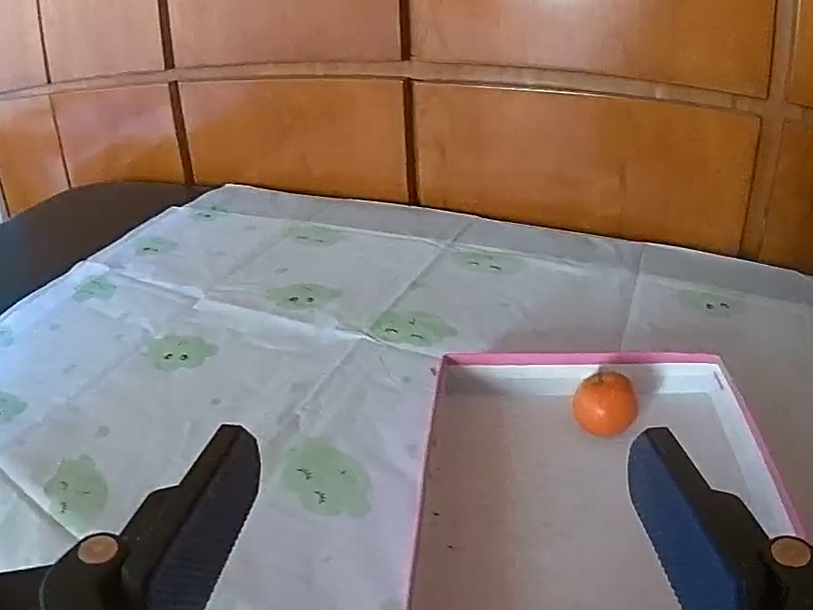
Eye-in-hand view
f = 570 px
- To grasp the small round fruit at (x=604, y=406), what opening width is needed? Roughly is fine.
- 4 cm
